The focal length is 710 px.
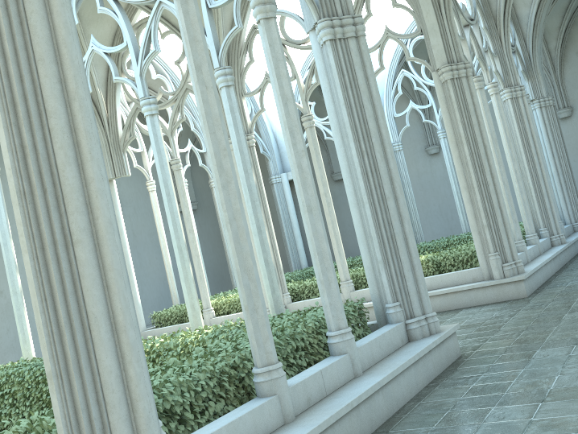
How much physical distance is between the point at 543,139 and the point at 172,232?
12.8 metres

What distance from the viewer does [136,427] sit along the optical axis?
13.0ft

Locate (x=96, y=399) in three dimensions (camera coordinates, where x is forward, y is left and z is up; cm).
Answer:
(393, 104, -98)

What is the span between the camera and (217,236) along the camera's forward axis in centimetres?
2691

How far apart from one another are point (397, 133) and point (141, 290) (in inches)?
371

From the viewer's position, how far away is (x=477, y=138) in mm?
11993

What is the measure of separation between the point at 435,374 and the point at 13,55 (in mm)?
5259

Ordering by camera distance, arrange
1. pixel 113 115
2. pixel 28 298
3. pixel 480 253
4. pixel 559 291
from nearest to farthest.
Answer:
pixel 559 291 < pixel 480 253 < pixel 113 115 < pixel 28 298

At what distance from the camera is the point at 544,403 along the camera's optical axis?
222 inches

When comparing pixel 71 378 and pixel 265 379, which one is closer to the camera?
pixel 71 378

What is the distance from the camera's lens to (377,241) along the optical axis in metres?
7.86

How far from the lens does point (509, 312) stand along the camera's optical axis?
34.4 ft

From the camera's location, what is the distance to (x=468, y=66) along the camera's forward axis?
39.6 ft

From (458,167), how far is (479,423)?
23.8 feet

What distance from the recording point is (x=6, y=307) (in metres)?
18.5

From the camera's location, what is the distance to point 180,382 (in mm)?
5235

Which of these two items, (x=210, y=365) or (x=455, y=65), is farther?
(x=455, y=65)

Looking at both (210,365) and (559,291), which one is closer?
(210,365)

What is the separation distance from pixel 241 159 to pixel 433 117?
17.7 meters

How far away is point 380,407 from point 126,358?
2917 millimetres

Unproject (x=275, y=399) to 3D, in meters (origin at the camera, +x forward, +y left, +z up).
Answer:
(5.42, 0.10, -1.37)

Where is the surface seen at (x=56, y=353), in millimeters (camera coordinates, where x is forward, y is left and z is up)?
(3876, 1238, -728)

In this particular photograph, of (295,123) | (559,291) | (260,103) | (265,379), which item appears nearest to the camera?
(265,379)
